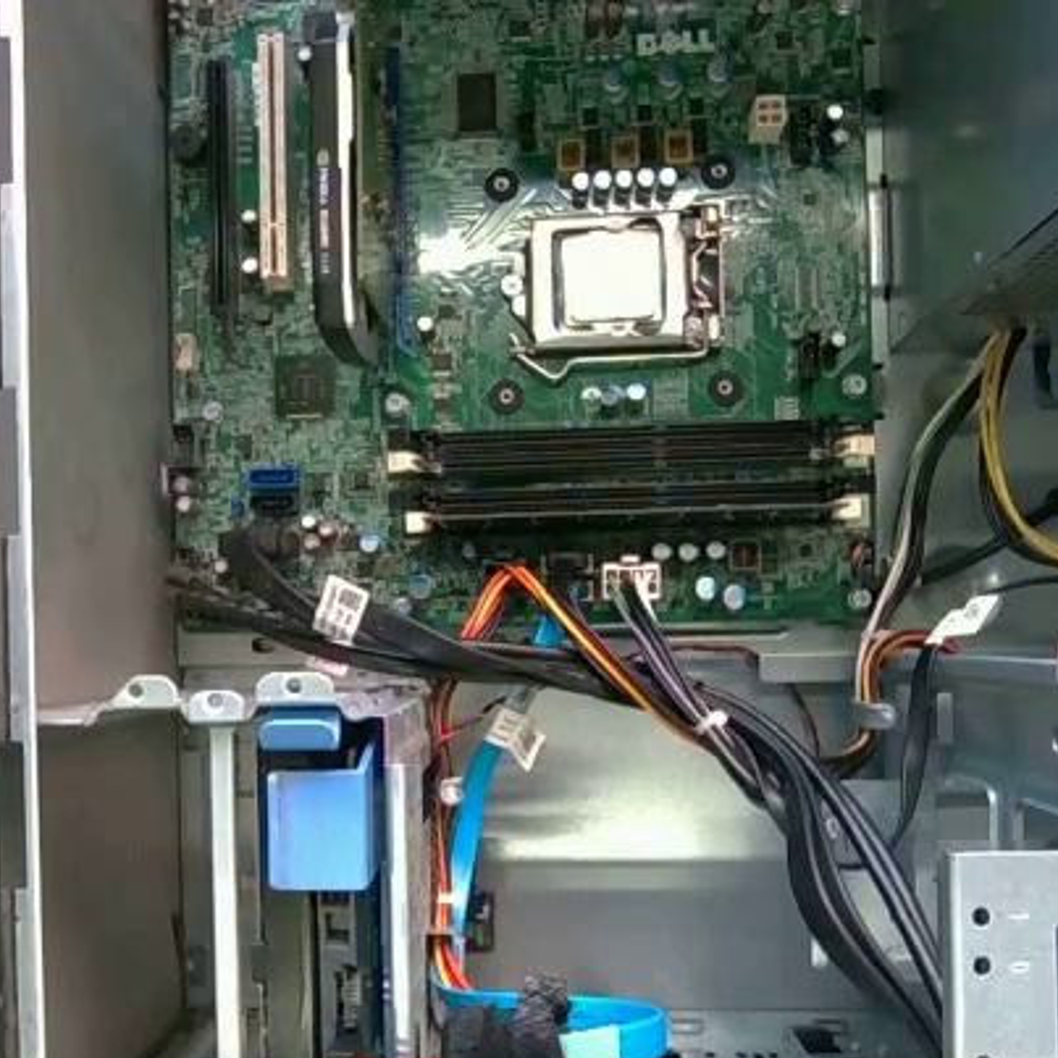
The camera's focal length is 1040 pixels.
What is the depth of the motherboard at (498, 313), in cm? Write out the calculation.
Real size: about 24.4 cm
Endpoints: (174, 313), (867, 313)
Size in the image = 867 - 174 = 693 px
Distance = focal length * real size / size in the image = 1040 * 24.4 / 693 = 36.6 cm
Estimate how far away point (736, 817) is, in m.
0.376
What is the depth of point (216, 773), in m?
0.233
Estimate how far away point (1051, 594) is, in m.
0.355
